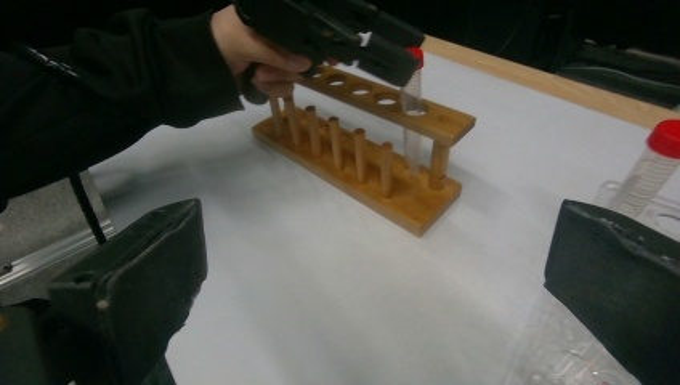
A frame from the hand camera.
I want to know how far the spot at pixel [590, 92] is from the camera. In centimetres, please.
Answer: approximately 47.8 cm
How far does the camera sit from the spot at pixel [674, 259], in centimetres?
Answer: approximately 6.1 cm
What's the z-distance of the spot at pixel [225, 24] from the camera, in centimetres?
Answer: approximately 25.9 cm
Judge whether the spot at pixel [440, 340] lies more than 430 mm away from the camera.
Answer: no
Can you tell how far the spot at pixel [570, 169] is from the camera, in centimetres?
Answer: approximately 34.3 cm
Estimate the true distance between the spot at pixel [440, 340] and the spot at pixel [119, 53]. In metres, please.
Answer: approximately 0.317 m
